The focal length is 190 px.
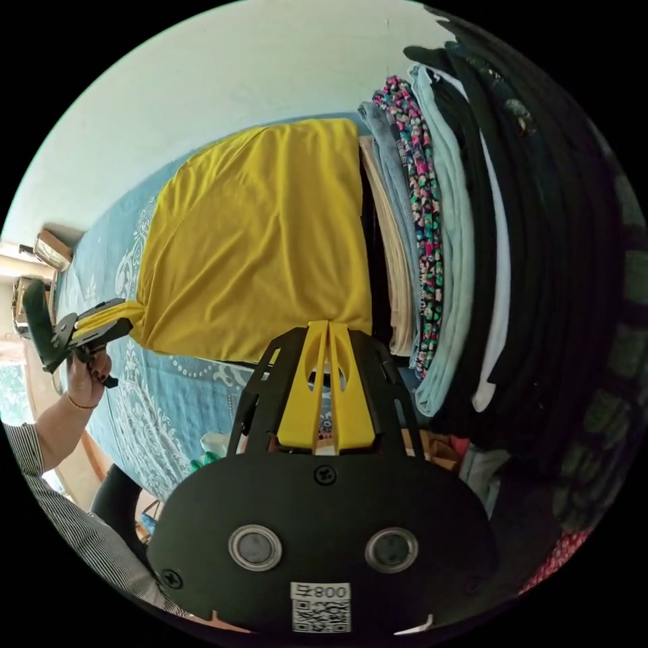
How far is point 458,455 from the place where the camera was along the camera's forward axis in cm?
23.0

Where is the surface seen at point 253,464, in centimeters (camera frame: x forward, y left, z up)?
(4.6, 2.2, -4.0)

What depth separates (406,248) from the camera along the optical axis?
22.2 centimetres

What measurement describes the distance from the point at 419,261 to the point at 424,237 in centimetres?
3.0

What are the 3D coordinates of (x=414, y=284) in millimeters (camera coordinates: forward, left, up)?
(224, -113, 56)

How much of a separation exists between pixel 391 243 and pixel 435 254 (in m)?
0.076

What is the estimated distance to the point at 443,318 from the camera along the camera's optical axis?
195 mm

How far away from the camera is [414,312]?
23.9 cm

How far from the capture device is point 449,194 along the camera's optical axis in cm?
14.6

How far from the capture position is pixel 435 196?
0.162m

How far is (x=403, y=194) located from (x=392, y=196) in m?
0.025

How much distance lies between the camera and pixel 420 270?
7.99 inches

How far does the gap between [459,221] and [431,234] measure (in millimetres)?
38

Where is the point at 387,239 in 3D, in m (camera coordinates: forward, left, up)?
(0.246, -0.087, 0.126)

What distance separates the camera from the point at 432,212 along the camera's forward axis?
17.1 cm

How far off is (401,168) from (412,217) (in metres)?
0.075

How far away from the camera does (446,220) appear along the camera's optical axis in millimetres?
164
